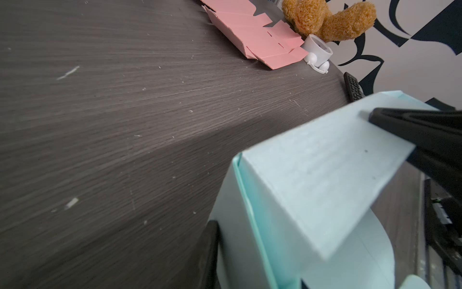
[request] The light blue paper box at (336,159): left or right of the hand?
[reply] right
